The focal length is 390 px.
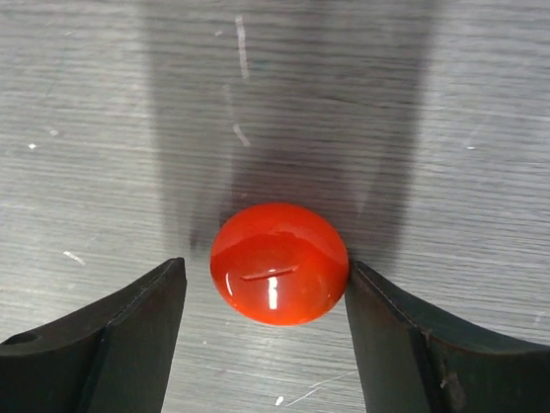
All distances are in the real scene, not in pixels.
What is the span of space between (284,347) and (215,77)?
122mm

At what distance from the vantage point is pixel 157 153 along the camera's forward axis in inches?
5.28

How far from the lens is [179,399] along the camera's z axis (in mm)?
210

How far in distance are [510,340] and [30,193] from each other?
0.533ft

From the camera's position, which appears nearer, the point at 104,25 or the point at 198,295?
the point at 104,25

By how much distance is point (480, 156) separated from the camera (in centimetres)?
12.2

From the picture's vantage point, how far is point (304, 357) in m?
0.179

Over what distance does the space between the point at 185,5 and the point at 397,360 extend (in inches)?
4.24

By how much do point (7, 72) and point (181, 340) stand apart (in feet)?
0.426

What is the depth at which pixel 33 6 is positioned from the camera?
11.4 cm

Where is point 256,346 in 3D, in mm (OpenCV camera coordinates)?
(-9, 66, 179)

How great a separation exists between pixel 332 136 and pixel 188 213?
61mm

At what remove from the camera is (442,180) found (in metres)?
0.127

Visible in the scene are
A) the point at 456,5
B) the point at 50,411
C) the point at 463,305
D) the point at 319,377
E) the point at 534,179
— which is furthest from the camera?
the point at 319,377

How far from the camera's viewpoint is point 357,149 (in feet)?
0.410

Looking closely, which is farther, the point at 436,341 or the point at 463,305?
the point at 463,305

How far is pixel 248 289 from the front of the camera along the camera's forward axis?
125 mm

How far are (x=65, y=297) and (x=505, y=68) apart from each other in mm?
194

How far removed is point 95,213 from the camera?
151 mm

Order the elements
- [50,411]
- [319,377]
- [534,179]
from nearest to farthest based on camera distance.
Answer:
1. [50,411]
2. [534,179]
3. [319,377]

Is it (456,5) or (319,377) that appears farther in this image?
(319,377)

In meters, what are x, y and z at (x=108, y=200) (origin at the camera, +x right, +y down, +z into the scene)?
(-0.064, -0.002, 0.147)

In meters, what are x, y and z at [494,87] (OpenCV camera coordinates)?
(0.062, -0.034, 0.111)
